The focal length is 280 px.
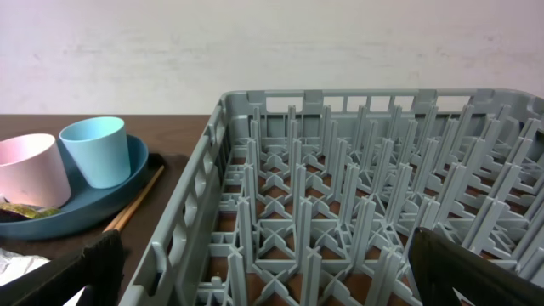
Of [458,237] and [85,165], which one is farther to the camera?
[85,165]

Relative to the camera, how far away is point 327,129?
454 mm

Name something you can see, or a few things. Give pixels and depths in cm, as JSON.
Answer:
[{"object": "light blue cup", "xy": [94, 149], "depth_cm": 33.7}]

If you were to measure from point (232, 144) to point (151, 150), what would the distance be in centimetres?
15.2

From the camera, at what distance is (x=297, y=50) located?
0.545 metres

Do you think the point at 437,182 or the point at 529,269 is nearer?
the point at 529,269

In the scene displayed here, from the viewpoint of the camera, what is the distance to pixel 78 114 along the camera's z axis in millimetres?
638

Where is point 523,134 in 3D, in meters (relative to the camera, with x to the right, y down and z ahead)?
(0.335, -0.023, 0.361)

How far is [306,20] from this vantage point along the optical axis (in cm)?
51.7

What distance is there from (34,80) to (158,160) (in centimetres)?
40.6

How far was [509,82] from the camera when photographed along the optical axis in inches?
21.79

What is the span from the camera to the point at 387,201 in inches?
13.87

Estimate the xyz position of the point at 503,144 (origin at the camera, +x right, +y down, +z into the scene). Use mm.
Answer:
(376, -11, 438)

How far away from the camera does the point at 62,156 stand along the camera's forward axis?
0.407m

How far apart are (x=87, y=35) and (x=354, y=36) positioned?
529mm

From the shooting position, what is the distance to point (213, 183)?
1.086 ft

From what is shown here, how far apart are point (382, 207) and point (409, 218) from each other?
1.25 inches

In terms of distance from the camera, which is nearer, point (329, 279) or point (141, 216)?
point (329, 279)
